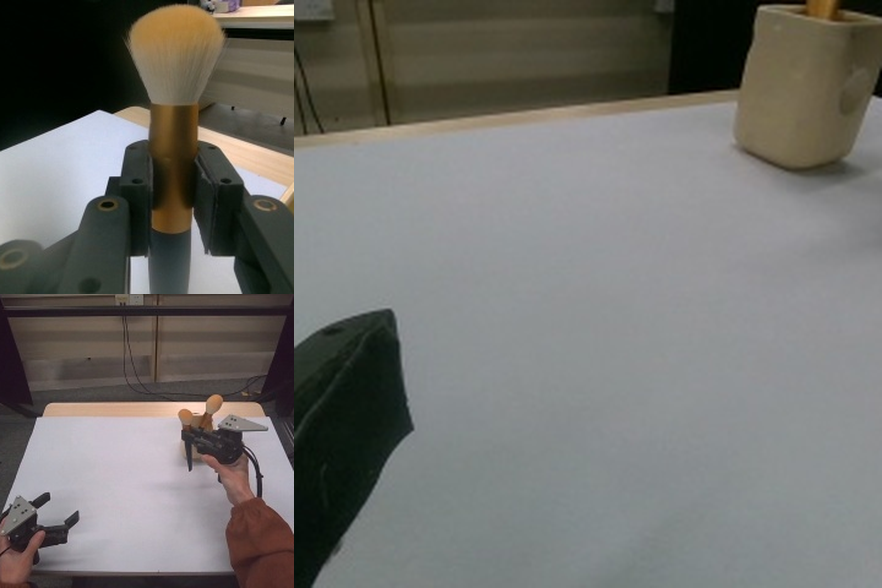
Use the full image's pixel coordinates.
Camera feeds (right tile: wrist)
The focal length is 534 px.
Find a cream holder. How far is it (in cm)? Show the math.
Pixel: (807, 84)
Opposite edges: (745, 63), (868, 103)
Size in pixels = √((868 - 745)² + (103 - 63)²) = 129 px
Physical size ≈ 10.1 cm
Depth = focal length · physical size / size in pixels = 534 · 10.1 / 129 = 41.8 cm
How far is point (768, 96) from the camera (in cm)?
41.1
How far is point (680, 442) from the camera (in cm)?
19.6
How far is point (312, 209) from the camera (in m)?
0.319
